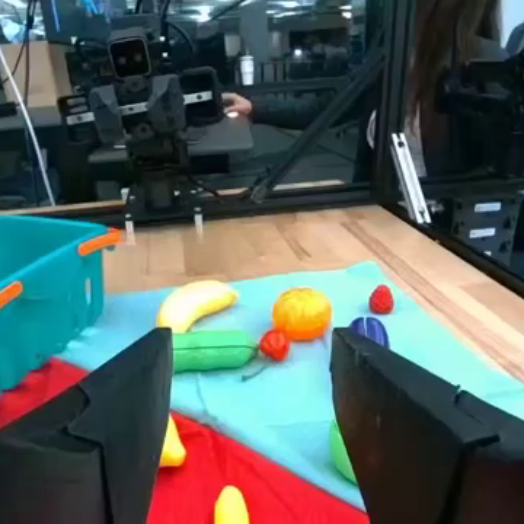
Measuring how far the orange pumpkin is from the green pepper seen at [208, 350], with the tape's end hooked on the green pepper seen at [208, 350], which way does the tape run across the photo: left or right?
right

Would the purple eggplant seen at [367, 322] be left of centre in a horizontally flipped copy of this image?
yes

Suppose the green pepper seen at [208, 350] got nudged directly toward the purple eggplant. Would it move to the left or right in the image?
right

